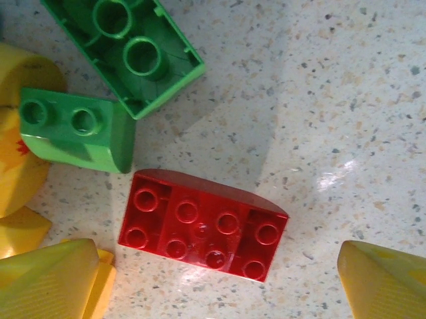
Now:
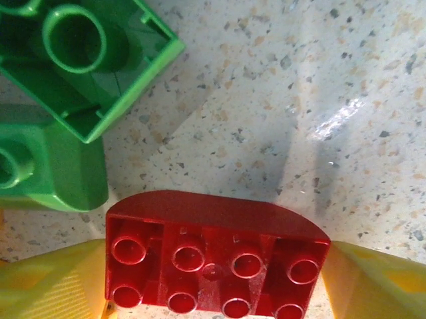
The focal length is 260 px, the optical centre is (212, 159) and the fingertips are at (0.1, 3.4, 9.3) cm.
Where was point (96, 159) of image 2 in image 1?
[130, 138]
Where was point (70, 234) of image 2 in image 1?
[94, 197]
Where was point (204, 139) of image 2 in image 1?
[208, 137]
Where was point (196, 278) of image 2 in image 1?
[188, 233]
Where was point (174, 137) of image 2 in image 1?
[187, 132]
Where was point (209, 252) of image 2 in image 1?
[201, 213]
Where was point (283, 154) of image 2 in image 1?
[263, 156]
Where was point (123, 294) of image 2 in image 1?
[134, 237]
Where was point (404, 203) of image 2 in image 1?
[349, 206]
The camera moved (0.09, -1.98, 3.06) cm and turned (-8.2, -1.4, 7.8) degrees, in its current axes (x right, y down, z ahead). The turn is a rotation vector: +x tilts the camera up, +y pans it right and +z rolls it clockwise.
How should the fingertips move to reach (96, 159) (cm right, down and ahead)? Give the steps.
Same point in image 1: (130, 138)
Lens distortion: small
Without the rotation = (130, 138) rotated by (8.2, 1.4, -7.8) degrees = (131, 111)
Shift in y = 111 - 159 = -48 px
Pixels from centre = 111 - 159 = -48 px
Depth = (focal length * move down - pixels from centre * move ahead) / shift = (260 * (-1.98) - (-48) * 3.06) / (-48) = (-514.8 - (-146.88)) / (-48) = -367.92 / (-48) = 7.7 cm
Right of the camera = (x - centre x) * depth / focal length = (96 - 212) * 7.7 / 260 = -3.4 cm
Down from the camera = (y - centre y) * depth / focal length = (159 - 159) * 7.7 / 260 = 0.0 cm
Offset = (right, down, depth) - fingertips = (-3.4, 0.0, 7.7) - (0.1, 3.4, 9.3) = (-3.5, -3.4, -1.6) cm
Between the fingers? no
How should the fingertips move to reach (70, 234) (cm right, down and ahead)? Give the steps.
Same point in image 1: (94, 197)
Lens distortion: small
Without the rotation = (94, 197) rotated by (8.2, 1.4, -7.8) degrees = (107, 174)
Shift in y = 174 - 234 = -60 px
Pixels from centre = 174 - 159 = 15 px
Depth = (focal length * move down - pixels from centre * move ahead) / shift = (260 * (-1.98) - 15 * 3.06) / (-60) = (-514.8 - 45.9) / (-60) = -560.7 / (-60) = 9.3 cm
Right of the camera = (x - centre x) * depth / focal length = (70 - 212) * 9.3 / 260 = -5.1 cm
Down from the camera = (y - centre y) * depth / focal length = (234 - 159) * 9.3 / 260 = 2.7 cm
Offset = (right, down, depth) - fingertips = (-5.1, 2.7, 9.3) - (0.1, 3.4, 9.3) = (-5.2, -0.7, 0.0) cm
Between the fingers? no
